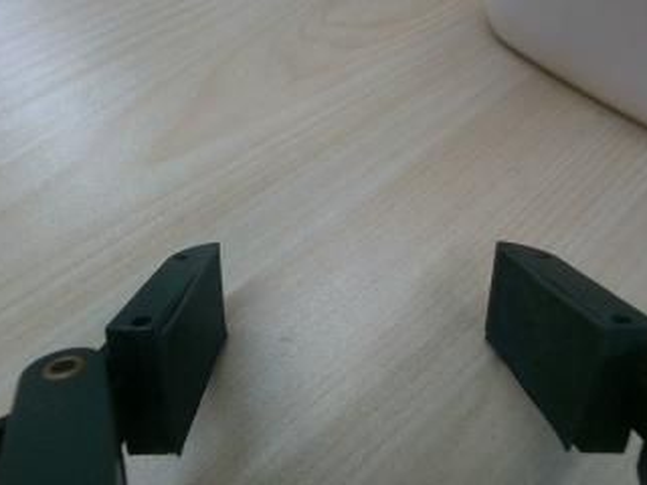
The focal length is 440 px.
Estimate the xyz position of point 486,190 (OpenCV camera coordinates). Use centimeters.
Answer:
(4.8, -1.5, 13.0)

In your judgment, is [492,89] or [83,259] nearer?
[83,259]

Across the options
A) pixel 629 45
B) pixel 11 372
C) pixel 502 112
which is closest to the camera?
pixel 11 372

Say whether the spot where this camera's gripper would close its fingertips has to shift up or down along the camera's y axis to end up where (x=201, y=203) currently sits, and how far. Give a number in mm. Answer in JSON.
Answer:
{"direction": "up", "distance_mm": 19}

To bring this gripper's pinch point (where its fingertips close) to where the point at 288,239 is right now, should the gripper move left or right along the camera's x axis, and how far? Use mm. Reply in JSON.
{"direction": "left", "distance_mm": 19}

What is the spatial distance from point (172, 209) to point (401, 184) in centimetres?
6.7

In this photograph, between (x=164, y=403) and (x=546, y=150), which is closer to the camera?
(x=164, y=403)

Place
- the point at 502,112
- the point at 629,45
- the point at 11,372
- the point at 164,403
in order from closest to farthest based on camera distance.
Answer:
the point at 164,403 → the point at 11,372 → the point at 629,45 → the point at 502,112

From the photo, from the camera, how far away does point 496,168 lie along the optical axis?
13.5 centimetres

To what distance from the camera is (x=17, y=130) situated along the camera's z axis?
140 mm

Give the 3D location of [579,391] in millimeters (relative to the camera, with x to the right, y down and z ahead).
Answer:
(40, 23, 68)

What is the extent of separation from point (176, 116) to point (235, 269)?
0.201 ft

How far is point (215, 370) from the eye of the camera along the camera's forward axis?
103 mm

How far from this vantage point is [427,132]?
142 millimetres

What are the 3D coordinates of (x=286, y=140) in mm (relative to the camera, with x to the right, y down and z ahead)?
(-12, -32, 139)

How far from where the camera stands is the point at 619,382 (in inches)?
2.56

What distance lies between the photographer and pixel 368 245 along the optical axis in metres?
0.121

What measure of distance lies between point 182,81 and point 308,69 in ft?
0.144

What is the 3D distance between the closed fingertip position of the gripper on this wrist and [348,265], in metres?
0.005

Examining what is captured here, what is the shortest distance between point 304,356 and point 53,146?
10.4cm

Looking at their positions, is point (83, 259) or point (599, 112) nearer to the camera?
point (83, 259)

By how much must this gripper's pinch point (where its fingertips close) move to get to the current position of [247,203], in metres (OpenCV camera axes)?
(-0.031, -0.019, 0.014)

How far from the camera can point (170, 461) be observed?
3.69 inches

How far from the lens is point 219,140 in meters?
0.139

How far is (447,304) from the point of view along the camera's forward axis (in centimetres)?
11.2

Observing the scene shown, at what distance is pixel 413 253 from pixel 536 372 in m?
0.048

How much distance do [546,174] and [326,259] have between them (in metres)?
0.074
